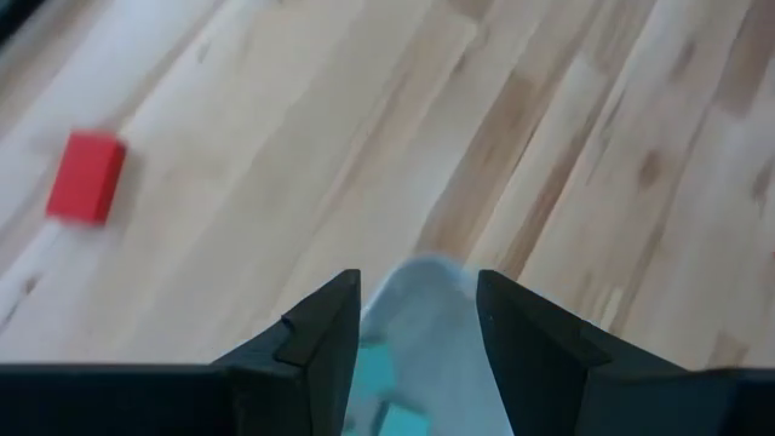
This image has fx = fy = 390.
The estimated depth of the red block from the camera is 26.1 cm.
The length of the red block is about 6.1 cm.
